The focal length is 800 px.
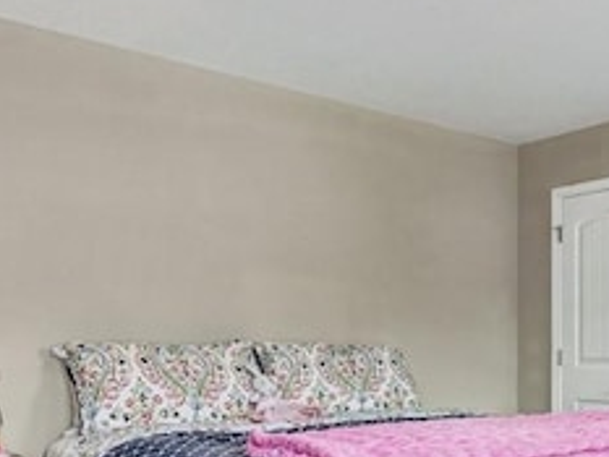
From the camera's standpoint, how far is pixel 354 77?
4.08m

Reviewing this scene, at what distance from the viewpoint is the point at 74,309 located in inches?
142

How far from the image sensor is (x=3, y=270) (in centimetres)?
351

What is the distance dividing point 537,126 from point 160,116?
2170mm

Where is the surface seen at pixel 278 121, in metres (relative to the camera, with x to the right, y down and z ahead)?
(-0.10, -0.52, 4.28)

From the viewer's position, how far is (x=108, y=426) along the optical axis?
324 centimetres

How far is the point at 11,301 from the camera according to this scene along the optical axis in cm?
350

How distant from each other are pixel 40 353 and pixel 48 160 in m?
0.80

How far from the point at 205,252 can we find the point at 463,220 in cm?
171

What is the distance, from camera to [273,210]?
166 inches

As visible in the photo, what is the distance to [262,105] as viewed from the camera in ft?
13.9

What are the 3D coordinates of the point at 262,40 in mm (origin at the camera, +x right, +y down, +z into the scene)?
(-145, -779, 3693)

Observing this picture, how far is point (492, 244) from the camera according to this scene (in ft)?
16.5

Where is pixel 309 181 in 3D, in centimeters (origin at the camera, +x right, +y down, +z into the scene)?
(5, -23, 434)

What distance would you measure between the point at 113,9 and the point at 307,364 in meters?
1.68

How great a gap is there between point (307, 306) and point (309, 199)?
561 millimetres

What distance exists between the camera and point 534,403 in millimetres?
4821

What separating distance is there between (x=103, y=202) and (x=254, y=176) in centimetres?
76
